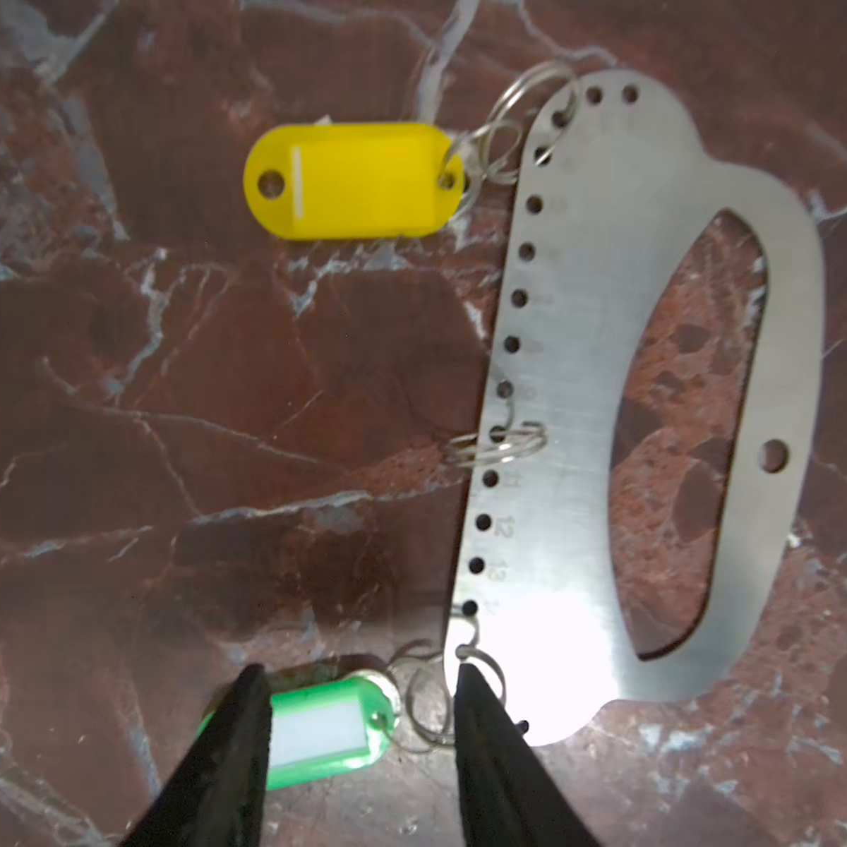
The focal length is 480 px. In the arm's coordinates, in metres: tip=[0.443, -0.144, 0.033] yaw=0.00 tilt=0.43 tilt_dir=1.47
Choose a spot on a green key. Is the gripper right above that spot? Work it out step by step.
Green key: at (322, 726)
Spot straight below the gripper: (352, 639)
Offset right in the picture: about -0.007 m
Offset up in the picture: about -0.019 m
Picture right, in the arm's axes = (cos(yaw), sin(yaw)) = (cos(0.00), sin(0.00)) = (1.000, 0.000)
Picture up, in the arm's axes = (-sin(yaw), cos(yaw)) = (0.000, 1.000)
Move = offset right * picture right + offset up * picture up = -0.007 * (1.000, 0.000) + (-0.019) * (0.000, 1.000) = (-0.007, -0.019) m
Target = tip + move = (0.443, -0.144) + (-0.007, -0.019) = (0.436, -0.163) m
Distance to move = sqrt((-0.007)^2 + (-0.019)^2) = 0.02025 m
Lined up (within 0.02 m)? 0.02025 >= 0.02, so no
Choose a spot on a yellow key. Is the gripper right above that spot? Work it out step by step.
Yellow key: at (346, 181)
Spot straight below the gripper: (352, 639)
Offset right in the picture: about -0.001 m
Offset up in the picture: about 0.100 m
Picture right, in the arm's axes = (cos(yaw), sin(yaw)) = (cos(0.00), sin(0.00)) = (1.000, 0.000)
Picture up, in the arm's axes = (-sin(yaw), cos(yaw)) = (0.000, 1.000)
Move = offset right * picture right + offset up * picture up = -0.001 * (1.000, 0.000) + 0.100 * (0.000, 1.000) = (-0.001, 0.100) m
Target = tip + move = (0.443, -0.144) + (-0.001, 0.100) = (0.442, -0.044) m
Distance to move = sqrt((-0.001)^2 + 0.100^2) = 0.100 m
Lined up (within 0.02 m)? 0.100 >= 0.02, so no
